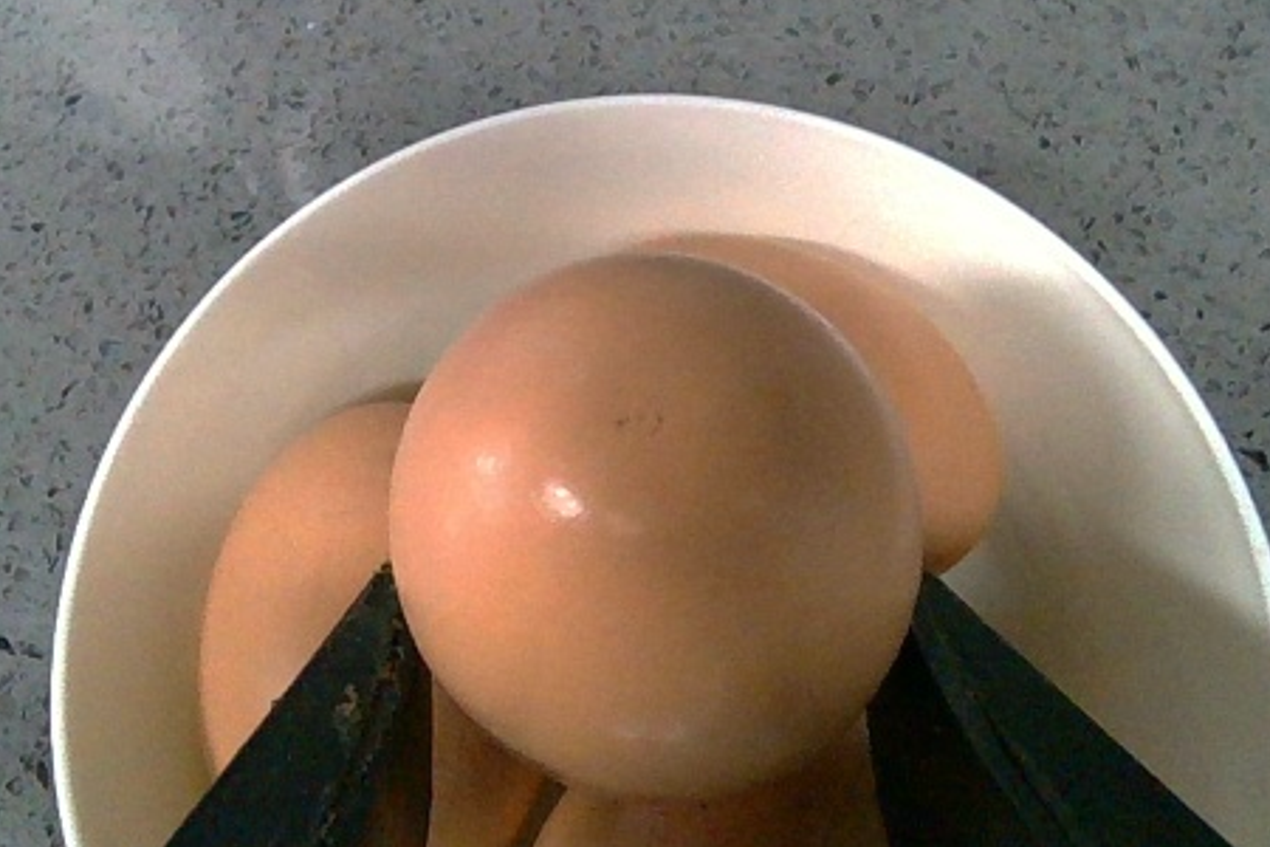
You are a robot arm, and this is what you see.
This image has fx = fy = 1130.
(1) Can you tell me which is farther away, the white bowl seen at 1127,568 or the egg seen at 656,535?
Solution: white bowl
(2) Would you mind estimating how wide the egg seen at 656,535 is in centimetres?
Solution: 3.9
(3) Measure the white bowl seen at 1127,568 to the egg seen at 656,535, straight line. Give it in centimetres.
Solution: 6.8
